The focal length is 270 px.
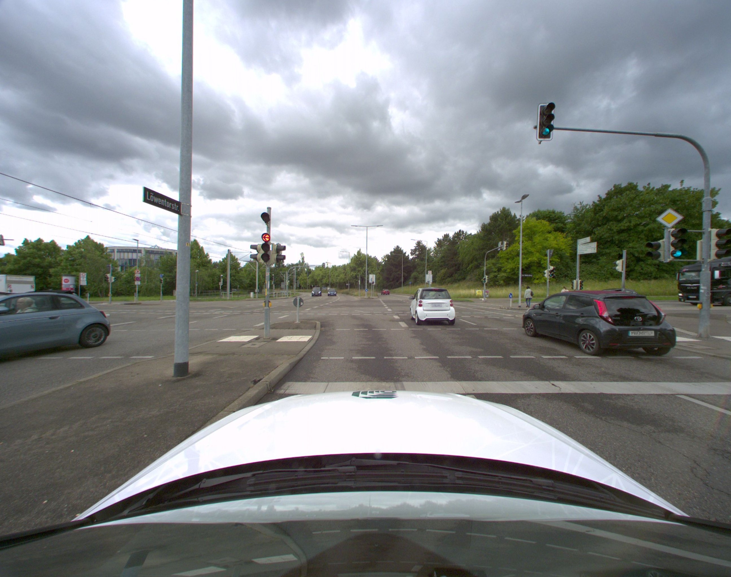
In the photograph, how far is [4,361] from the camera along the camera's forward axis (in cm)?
579

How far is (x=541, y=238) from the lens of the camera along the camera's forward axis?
43.7m

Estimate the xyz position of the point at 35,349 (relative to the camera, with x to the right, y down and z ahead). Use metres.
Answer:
(-7.70, 1.43, 6.27)

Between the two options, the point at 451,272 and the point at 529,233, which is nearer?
the point at 529,233

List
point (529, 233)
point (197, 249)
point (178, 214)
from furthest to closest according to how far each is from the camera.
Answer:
1. point (197, 249)
2. point (529, 233)
3. point (178, 214)

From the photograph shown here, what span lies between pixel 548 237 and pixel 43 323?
182ft

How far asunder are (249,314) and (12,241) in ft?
91.9

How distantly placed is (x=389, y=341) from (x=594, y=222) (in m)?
54.4

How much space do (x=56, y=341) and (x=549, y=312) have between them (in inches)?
496

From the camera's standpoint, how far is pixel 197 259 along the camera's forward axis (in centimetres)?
6095

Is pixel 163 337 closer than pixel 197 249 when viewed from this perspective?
Yes

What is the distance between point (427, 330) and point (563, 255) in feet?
159

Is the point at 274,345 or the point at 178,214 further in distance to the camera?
the point at 274,345

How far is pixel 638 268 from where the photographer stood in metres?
40.9

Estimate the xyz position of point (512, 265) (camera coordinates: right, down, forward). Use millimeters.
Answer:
(24004, -3628, 46200)

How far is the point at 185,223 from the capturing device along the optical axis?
432 centimetres

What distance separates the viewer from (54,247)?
55.7 meters

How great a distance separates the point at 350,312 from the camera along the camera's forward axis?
17.4 meters

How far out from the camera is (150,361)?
545cm

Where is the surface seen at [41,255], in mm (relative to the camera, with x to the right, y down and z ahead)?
(-63933, -6026, 53201)

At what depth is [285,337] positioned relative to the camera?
8.39 m

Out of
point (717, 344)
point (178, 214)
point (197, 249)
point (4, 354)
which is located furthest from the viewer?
point (197, 249)

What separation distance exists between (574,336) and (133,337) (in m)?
12.9
